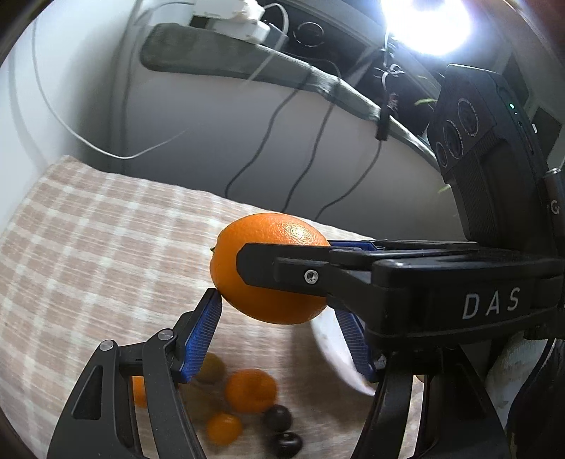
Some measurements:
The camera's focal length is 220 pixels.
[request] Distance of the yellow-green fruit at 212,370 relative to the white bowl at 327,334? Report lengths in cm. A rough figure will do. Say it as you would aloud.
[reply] Eleven centimetres.
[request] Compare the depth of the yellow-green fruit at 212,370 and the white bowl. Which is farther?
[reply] The white bowl.
